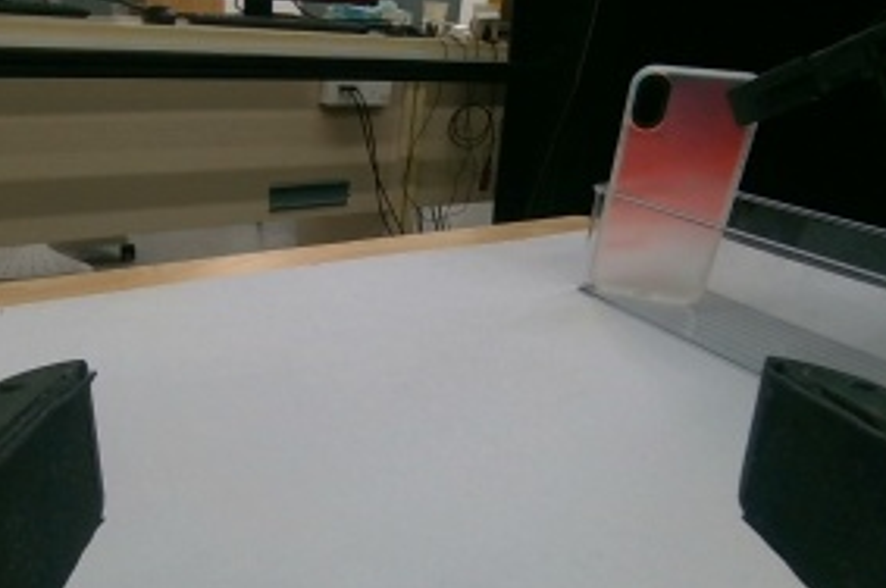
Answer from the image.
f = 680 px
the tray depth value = 405 millimeters.
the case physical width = 72 millimeters.
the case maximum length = 140 millimeters.
